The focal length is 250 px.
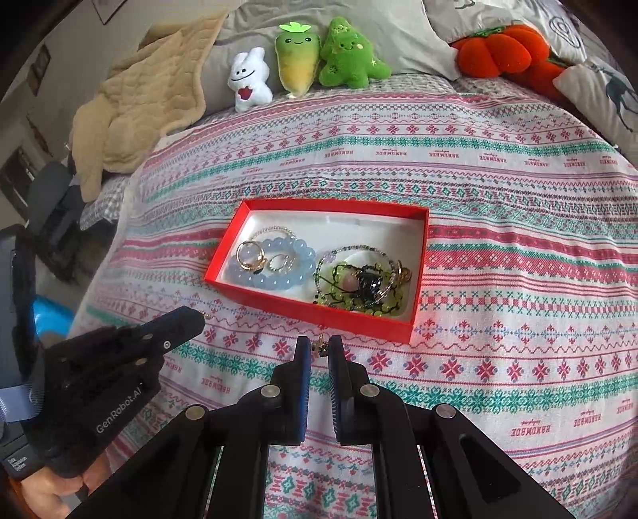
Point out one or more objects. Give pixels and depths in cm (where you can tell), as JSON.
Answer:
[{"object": "red jewelry box", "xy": [311, 309], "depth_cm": 17.2}, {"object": "blue bead bracelet", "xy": [274, 279]}, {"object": "beige blanket", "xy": [143, 100]}]

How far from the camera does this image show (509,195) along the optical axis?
215 mm

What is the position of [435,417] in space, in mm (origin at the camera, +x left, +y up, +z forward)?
(-38, -45, 65)

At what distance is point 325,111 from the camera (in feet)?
1.104

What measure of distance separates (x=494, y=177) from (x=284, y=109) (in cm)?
37.0

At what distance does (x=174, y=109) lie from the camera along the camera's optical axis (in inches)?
22.10

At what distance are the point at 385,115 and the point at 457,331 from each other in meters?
0.318

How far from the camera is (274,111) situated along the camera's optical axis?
0.380m

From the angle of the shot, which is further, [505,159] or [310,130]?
[310,130]

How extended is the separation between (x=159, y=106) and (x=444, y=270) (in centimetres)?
97.3

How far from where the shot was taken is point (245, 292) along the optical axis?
190 mm

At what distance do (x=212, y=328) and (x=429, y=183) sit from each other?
29.4 centimetres

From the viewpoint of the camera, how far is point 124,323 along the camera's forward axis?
0.258 meters

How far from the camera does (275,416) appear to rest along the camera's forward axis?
7.3cm

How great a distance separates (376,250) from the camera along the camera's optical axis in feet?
0.618

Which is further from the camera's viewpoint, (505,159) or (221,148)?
(221,148)

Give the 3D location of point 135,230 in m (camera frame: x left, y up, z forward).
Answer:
(0.385, 0.105, 0.399)
